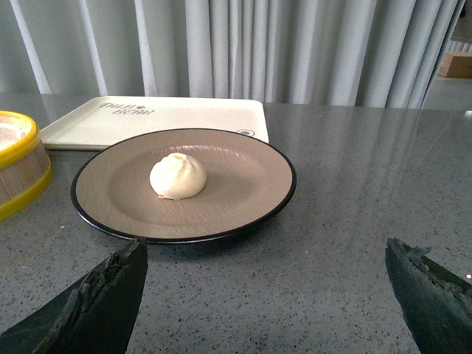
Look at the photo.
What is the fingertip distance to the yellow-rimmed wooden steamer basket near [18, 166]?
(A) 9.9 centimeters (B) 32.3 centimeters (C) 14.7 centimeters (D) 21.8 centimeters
(B)
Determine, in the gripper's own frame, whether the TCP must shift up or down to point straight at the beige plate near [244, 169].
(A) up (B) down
(B)
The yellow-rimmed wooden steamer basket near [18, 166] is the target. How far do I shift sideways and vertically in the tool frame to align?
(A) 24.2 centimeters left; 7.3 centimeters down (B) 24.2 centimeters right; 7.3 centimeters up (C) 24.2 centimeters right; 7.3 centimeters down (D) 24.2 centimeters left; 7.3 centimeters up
(A)
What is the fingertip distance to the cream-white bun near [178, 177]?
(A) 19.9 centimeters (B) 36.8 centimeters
(A)
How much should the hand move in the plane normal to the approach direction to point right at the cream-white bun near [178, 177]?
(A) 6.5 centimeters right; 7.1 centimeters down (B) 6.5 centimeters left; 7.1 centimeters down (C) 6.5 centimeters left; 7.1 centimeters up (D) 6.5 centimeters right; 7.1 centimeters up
(B)
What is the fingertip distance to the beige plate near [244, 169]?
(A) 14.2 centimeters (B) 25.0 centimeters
(B)
